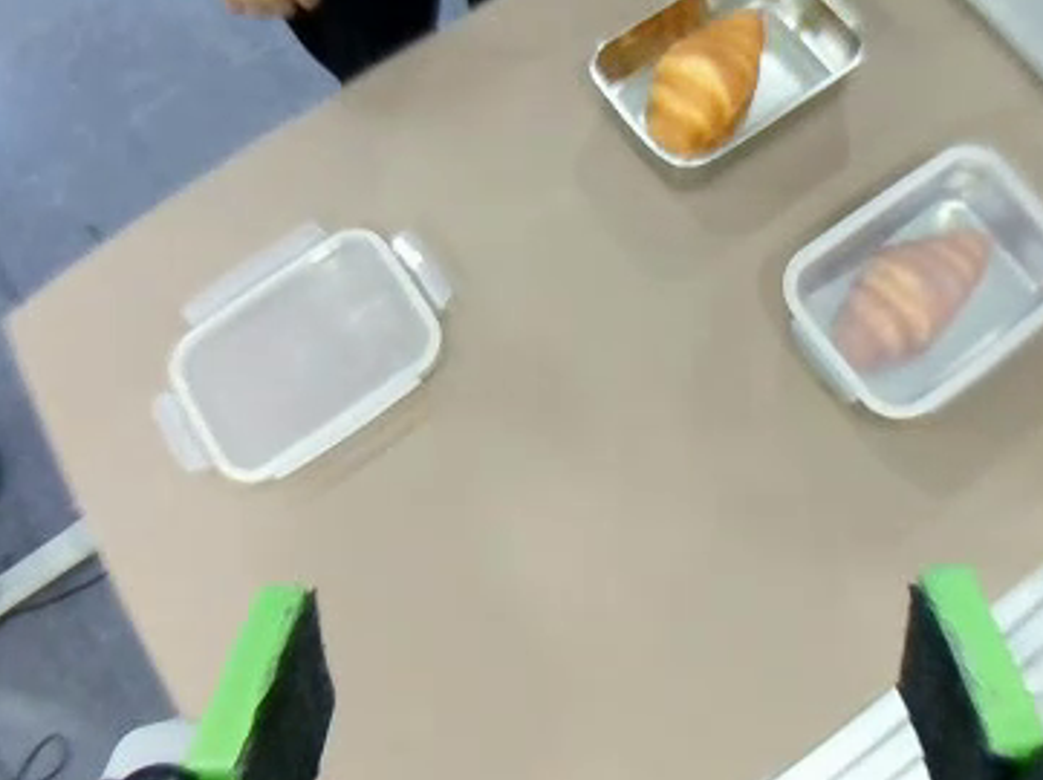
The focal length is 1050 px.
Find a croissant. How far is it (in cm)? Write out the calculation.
Location: (706, 82)
Edges: (653, 69), (751, 92)
Size in the image = sqrt((751 - 653)^2 + (92 - 69)^2) = 101 px
Physical size ≈ 7.4 cm
Depth = focal length * physical size / size in the image = 1050 * 7.4 / 101 = 76.9 cm
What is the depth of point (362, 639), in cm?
66.3
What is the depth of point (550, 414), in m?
0.711
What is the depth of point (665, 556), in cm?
67.6
